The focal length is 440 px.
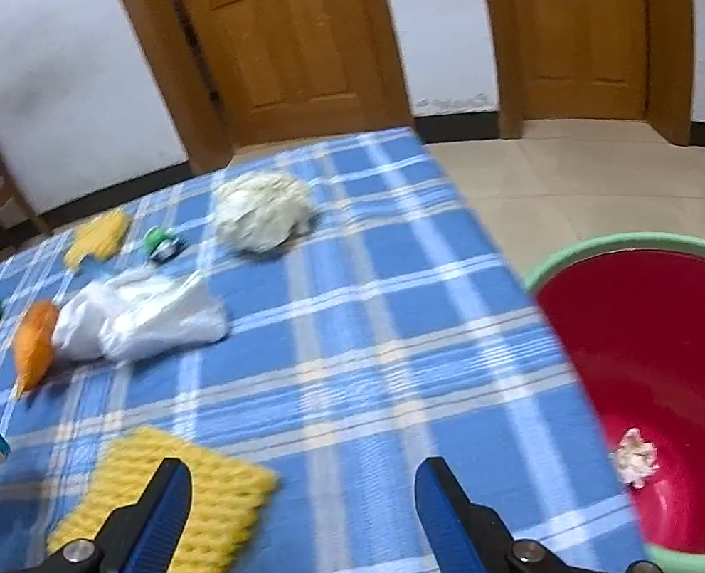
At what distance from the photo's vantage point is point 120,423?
200mm

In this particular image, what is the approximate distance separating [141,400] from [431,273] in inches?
6.85

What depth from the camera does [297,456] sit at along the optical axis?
0.169m

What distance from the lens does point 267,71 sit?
1819 mm

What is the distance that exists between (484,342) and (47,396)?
26.5 centimetres

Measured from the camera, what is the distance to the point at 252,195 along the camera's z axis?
0.884ft

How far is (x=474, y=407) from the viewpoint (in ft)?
0.565

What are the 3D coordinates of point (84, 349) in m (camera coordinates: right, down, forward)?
(-0.157, 0.033, 0.221)

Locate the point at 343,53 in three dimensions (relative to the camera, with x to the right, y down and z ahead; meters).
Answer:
(-0.012, -1.009, 1.698)

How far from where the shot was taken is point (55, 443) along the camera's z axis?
19.7 centimetres

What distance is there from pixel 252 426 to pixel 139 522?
11.3 centimetres

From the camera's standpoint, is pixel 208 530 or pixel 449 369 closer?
pixel 208 530

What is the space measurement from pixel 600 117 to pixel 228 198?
212.5 centimetres

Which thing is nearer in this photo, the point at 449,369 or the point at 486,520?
the point at 486,520

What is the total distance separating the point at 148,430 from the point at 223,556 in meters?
0.072

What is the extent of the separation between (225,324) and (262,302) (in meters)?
0.028

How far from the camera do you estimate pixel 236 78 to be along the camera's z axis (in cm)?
186.1

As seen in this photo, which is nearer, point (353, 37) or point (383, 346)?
point (383, 346)

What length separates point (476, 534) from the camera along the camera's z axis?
0.076 meters

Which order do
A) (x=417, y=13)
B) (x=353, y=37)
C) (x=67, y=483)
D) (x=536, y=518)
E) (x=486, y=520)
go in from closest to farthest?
(x=486, y=520)
(x=536, y=518)
(x=67, y=483)
(x=417, y=13)
(x=353, y=37)

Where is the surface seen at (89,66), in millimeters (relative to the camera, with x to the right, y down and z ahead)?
(-1081, -1013, 1475)

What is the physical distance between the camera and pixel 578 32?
1519mm

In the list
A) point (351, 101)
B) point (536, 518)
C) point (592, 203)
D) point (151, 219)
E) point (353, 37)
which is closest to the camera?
point (536, 518)
